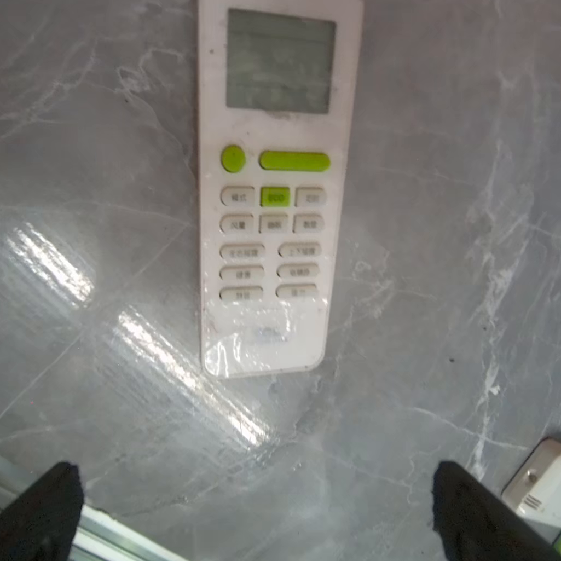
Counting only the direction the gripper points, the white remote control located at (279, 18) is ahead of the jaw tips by 8.1cm.
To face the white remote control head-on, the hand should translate 0.9cm right and 10.4cm up.
